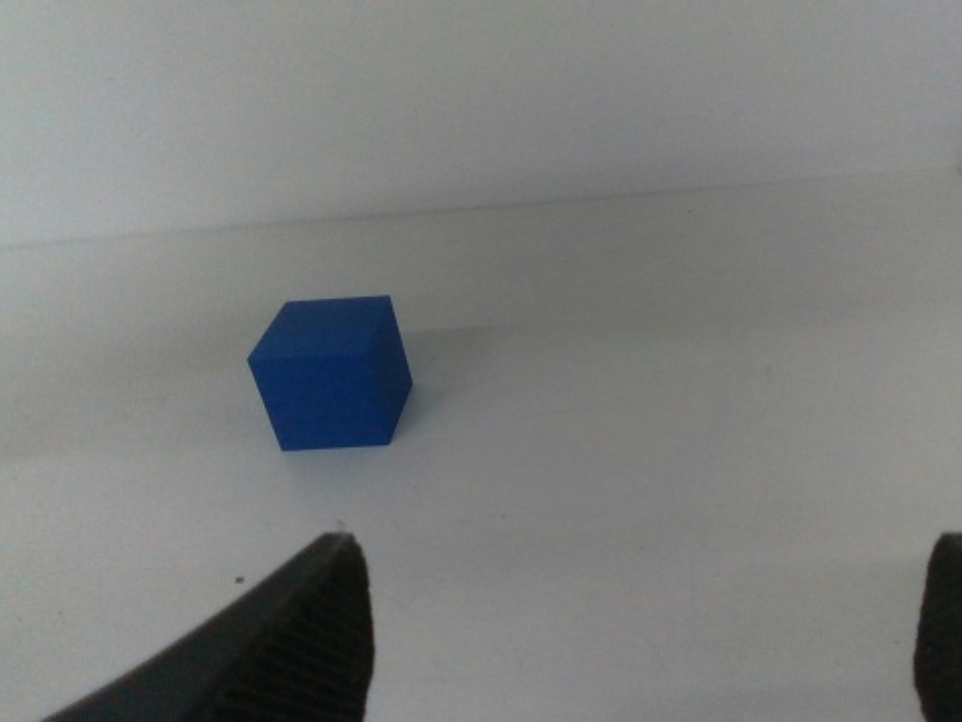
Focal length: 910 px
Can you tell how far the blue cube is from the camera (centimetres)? Approximately 38.9 centimeters.
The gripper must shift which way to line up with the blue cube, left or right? Left.
